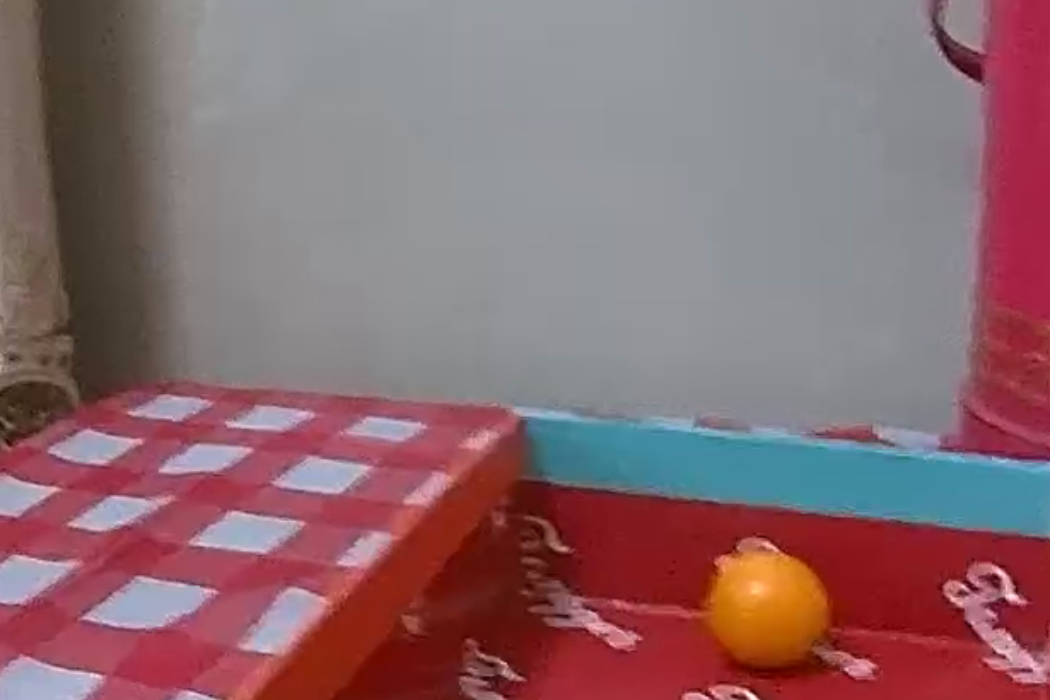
To put the red checked cloth seen at (62,610) dead centre, is aiming the camera a bit more to the left the correct fix?
yes
Suppose a toy car drives from the yellowish fruit seen at (764,610) straight to the photo's right side. Does it have to cross the middle of the photo?
no
